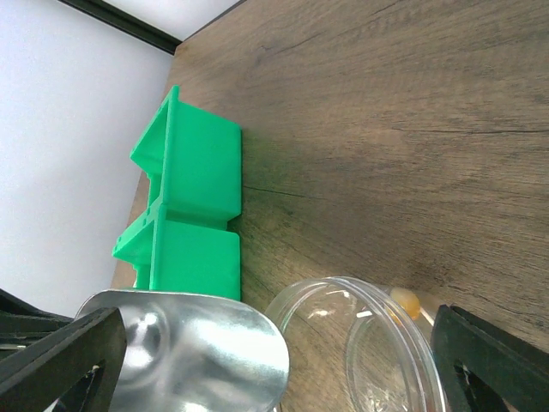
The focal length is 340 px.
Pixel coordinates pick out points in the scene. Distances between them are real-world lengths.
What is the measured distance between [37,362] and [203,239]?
0.215 meters

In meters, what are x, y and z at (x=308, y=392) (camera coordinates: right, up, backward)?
(0.022, -0.116, -0.206)

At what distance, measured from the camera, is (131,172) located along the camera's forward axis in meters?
0.724

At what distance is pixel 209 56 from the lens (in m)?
0.493

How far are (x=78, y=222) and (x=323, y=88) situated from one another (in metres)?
0.629

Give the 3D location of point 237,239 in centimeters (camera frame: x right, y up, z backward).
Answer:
(-3.2, -3.0, -30.3)

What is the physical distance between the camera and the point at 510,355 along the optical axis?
6.5 centimetres

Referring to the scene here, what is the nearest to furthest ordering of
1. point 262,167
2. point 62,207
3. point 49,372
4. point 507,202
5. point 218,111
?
1. point 49,372
2. point 507,202
3. point 262,167
4. point 218,111
5. point 62,207

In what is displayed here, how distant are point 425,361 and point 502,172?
0.297 ft

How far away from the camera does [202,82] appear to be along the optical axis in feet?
1.612

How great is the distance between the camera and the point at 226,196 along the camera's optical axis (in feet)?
1.019

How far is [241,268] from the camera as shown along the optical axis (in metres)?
0.298

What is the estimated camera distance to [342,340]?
194mm

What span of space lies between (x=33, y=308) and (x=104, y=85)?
0.592 metres

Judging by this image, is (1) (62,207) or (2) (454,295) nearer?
(2) (454,295)

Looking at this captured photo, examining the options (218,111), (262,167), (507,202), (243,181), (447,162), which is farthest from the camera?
(218,111)

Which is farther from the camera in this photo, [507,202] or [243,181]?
[243,181]

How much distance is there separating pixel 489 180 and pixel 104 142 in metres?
0.709

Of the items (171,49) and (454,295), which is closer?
(454,295)

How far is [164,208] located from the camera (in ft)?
0.853

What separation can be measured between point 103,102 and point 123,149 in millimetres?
100

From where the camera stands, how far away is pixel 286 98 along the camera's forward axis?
0.975 feet

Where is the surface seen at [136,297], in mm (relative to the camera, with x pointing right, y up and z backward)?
(-64, -43, -157)
